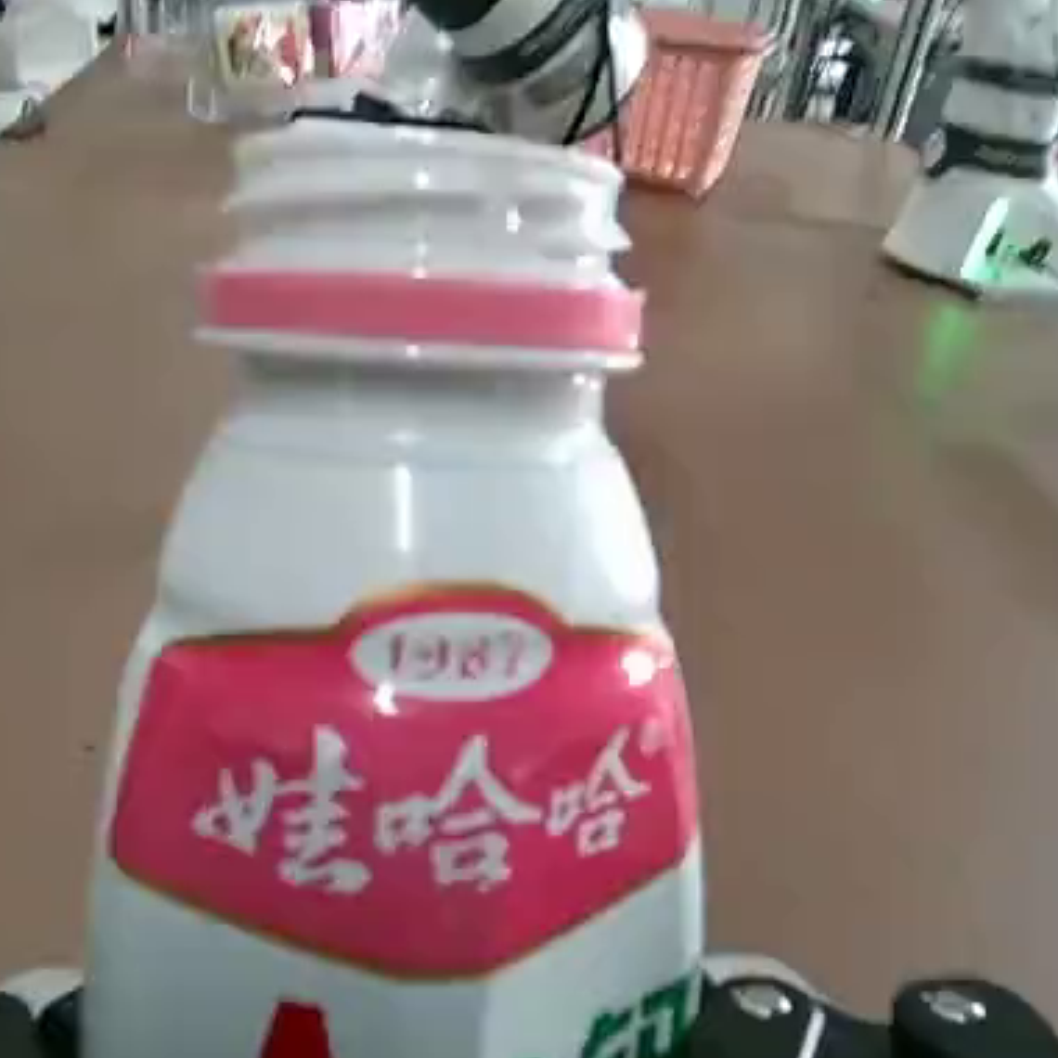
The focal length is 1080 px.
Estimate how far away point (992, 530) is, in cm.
68.6
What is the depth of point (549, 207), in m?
0.088
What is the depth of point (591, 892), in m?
0.085
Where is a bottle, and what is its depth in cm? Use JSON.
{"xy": [396, 778], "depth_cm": 7.8}
